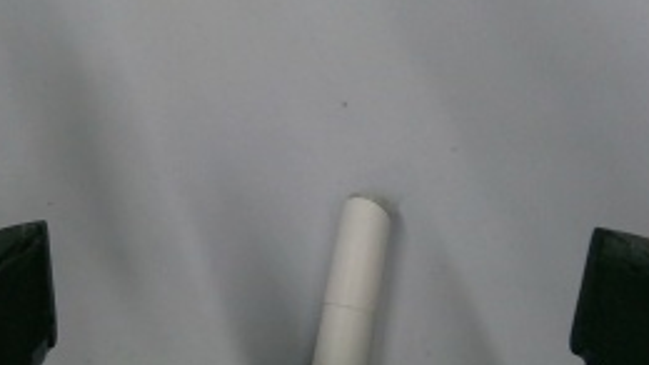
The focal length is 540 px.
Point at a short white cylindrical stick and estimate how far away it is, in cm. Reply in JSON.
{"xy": [340, 338], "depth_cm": 13.2}
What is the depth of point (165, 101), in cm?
16.2
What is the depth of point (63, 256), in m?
0.154
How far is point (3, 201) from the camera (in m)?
0.162
